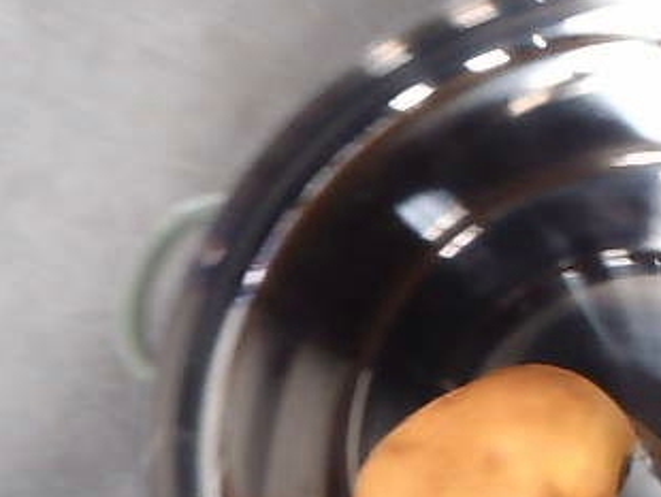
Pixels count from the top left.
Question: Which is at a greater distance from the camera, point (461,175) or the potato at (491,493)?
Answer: Point (461,175), I'd say.

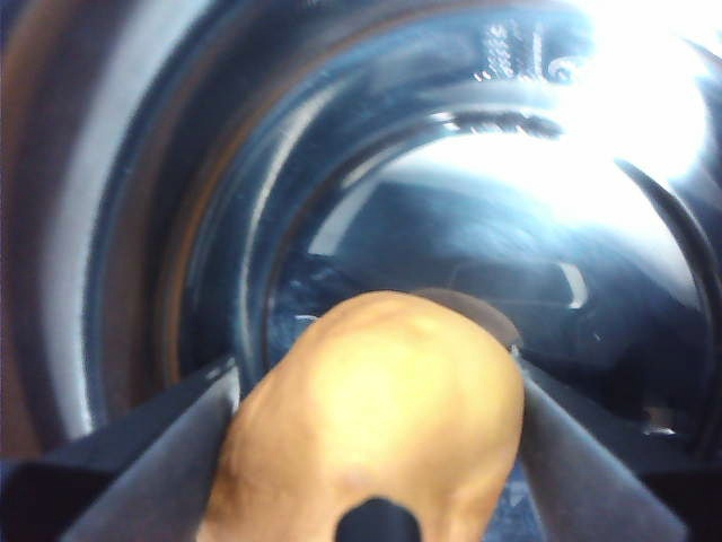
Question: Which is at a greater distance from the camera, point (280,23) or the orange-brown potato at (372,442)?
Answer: Point (280,23), I'd say.

